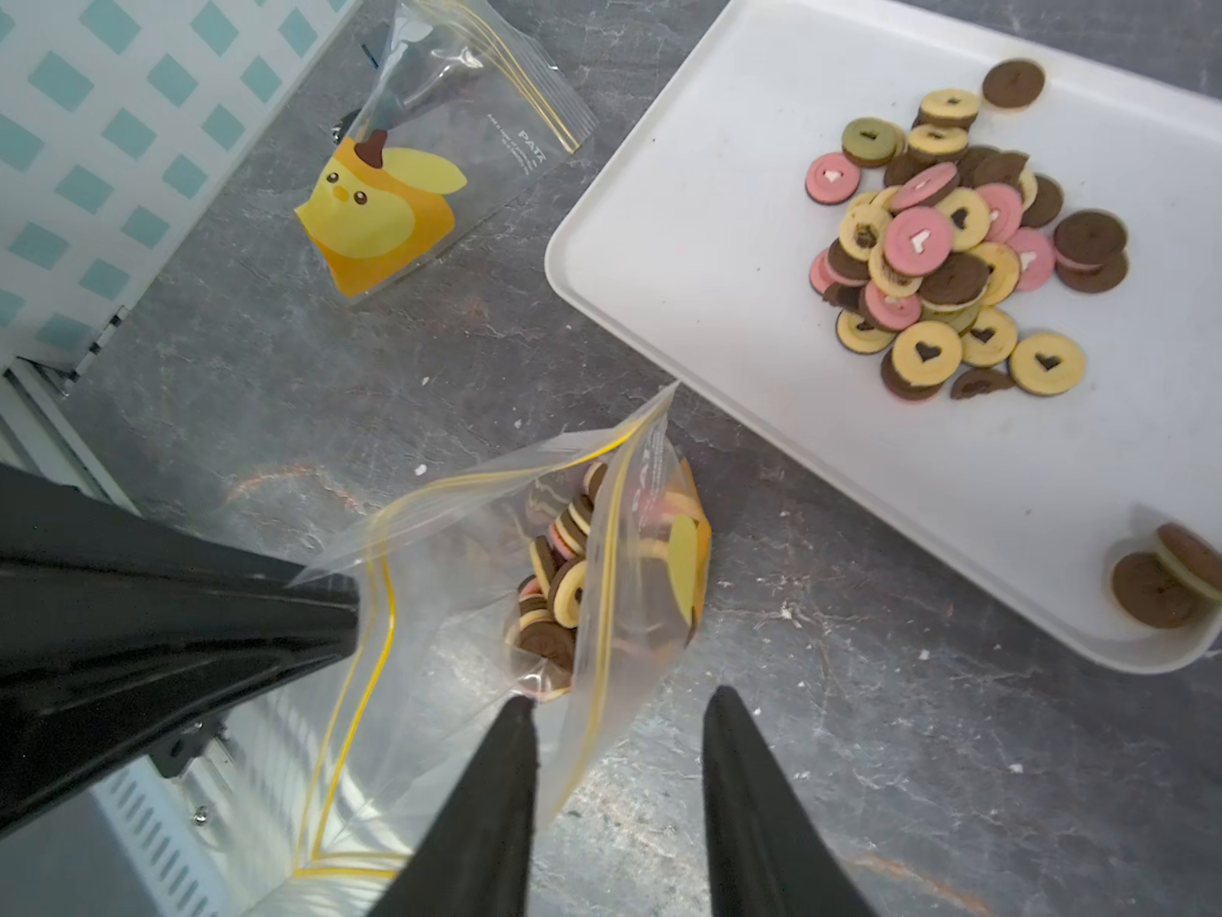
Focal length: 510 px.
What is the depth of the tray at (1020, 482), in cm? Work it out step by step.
Physical size: about 27.6 cm
Edges: (846, 492), (1130, 75)
Size in the image = sqrt((1130 - 846)^2 + (492 - 75)^2) = 505 px
Distance from the camera = focal length * physical size / size in the image = 510 * 27.6 / 505 = 27.9 cm
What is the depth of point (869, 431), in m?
0.279
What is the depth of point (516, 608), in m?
0.300
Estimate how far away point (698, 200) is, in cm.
34.2
